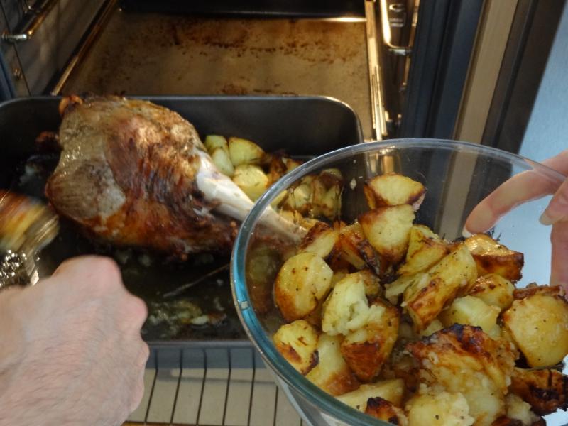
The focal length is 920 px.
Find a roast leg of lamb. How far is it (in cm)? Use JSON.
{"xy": [145, 179], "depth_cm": 107.1}
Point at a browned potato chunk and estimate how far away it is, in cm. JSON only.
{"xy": [439, 286], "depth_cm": 67.9}
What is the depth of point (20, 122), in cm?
122.9
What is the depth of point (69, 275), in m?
0.75
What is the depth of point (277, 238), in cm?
76.4
